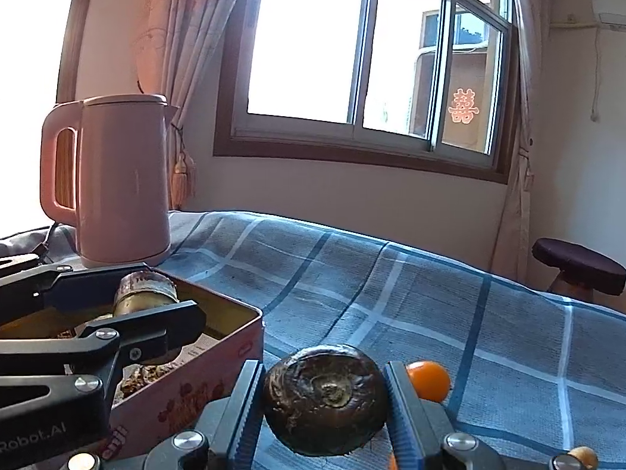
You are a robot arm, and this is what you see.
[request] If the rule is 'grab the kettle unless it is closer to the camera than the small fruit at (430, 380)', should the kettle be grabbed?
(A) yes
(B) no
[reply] A
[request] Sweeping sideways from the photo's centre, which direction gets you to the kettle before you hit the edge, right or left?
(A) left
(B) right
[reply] A
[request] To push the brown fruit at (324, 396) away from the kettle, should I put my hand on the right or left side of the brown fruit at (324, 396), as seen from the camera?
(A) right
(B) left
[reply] B
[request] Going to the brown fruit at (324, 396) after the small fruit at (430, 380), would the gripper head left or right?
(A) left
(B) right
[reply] A
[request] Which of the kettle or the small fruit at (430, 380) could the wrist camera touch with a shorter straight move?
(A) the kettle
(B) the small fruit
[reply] B
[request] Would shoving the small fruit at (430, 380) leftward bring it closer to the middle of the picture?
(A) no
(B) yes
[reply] B
